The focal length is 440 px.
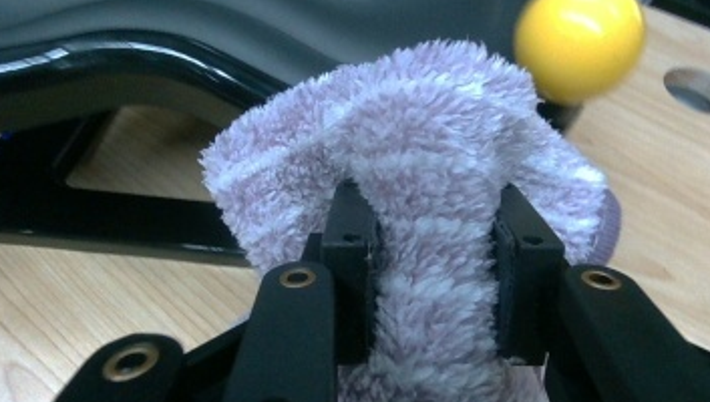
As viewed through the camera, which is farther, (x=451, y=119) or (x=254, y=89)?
(x=254, y=89)

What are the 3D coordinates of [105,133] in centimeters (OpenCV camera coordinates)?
(-14.8, -4.0, 26.6)

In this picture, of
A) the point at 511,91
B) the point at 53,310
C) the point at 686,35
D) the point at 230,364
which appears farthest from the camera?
the point at 686,35

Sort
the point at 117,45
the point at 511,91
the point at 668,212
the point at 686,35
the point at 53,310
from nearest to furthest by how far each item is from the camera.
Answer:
1. the point at 511,91
2. the point at 117,45
3. the point at 53,310
4. the point at 668,212
5. the point at 686,35

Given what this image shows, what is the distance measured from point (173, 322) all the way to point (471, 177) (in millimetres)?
166

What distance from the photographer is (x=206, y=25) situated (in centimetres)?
15.2

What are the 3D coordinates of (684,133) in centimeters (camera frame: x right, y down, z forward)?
(21.6, -4.4, 27.1)

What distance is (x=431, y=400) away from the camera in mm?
79

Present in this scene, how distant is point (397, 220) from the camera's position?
3.46 inches

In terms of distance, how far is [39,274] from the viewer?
0.215m

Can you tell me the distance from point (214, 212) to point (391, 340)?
0.170 meters

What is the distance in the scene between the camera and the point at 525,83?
100 mm

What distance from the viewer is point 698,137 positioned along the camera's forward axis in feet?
0.880

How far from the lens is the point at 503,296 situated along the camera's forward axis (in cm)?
7.9

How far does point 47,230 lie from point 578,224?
235mm

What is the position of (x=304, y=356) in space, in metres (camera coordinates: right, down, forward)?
(-0.006, 0.019, 0.055)

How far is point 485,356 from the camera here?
3.16 inches

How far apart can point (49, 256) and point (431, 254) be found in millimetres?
213

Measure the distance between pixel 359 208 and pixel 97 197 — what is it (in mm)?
197

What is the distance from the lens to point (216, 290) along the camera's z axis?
0.210 m

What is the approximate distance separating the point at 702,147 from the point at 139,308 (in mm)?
335

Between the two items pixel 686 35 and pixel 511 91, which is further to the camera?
pixel 686 35

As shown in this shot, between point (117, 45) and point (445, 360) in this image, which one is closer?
point (445, 360)
